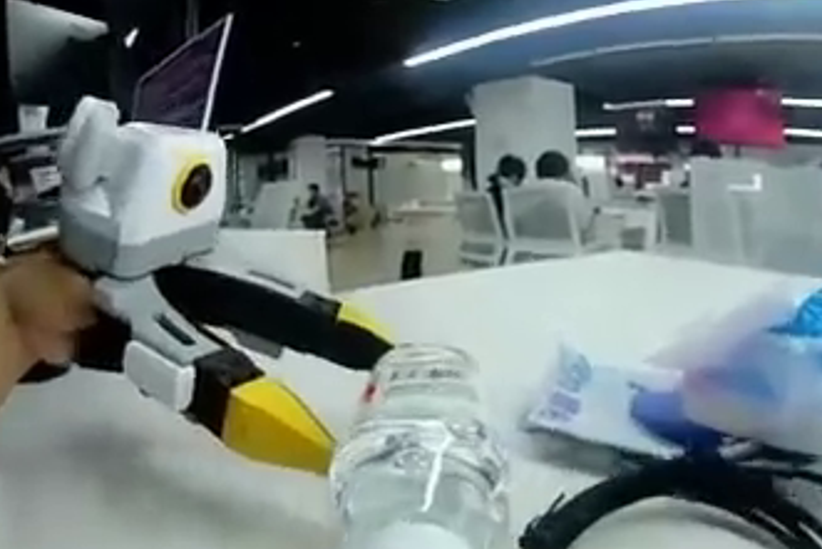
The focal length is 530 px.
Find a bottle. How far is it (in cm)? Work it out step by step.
Position in the image: (418, 473)
Endpoints: (337, 505), (505, 500)
Size in the image = sqrt((505 - 337)^2 + (505 - 500)^2) = 168 px
Physical size ≈ 4.6 cm
Depth = focal length * physical size / size in the image = 530 * 4.6 / 168 = 14.5 cm
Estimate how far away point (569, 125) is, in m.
4.920
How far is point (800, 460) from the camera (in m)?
0.179
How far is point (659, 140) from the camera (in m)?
3.176
